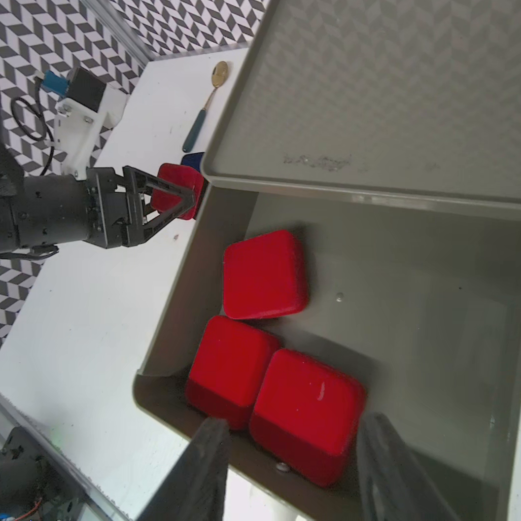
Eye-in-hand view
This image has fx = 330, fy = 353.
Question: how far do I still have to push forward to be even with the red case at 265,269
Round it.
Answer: 13 centimeters ahead.

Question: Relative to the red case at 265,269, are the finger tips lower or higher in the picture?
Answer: The finger tips are lower in the picture.

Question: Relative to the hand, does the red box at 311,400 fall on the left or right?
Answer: Right, I think.

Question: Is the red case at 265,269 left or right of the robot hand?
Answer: Left.

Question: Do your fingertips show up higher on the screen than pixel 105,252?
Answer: No.

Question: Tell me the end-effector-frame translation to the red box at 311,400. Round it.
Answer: In the end effector's own frame, reaching the red box at 311,400 takes a move of 2 centimeters right, 7 centimeters down and 7 centimeters forward.

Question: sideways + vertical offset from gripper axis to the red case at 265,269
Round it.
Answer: Move the gripper 1 centimeter left and 3 centimeters down.

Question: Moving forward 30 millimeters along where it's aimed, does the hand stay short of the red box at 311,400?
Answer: yes

